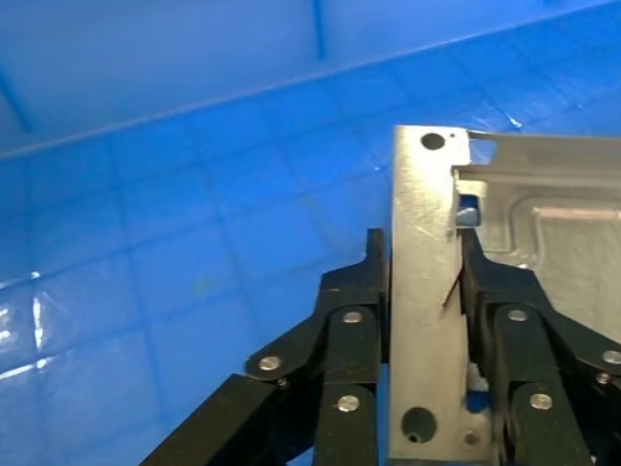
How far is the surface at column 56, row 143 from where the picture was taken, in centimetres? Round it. 29cm.
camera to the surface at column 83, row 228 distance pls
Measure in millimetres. 257mm.
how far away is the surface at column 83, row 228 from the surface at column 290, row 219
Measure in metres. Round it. 0.09m.
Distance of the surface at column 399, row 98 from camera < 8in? No.
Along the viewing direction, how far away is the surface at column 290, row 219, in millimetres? 248mm.
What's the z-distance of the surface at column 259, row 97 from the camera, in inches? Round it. 12in.
